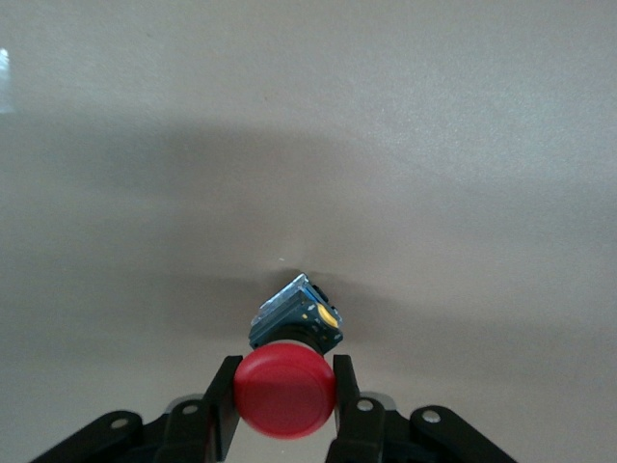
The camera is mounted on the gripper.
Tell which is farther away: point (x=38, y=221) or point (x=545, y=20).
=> Point (x=38, y=221).
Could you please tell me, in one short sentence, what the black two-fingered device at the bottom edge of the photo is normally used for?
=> It is normally used for grasping and holding objects.
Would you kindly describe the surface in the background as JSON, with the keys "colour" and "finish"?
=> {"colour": "grey-beige", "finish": "smooth, slightly shiny"}
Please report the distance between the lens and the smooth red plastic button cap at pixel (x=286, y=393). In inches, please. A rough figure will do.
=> About 5 inches.
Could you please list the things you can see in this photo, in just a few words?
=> Gripper fingers, a round red cap, a dark blue-and-yellow object, a plain surface
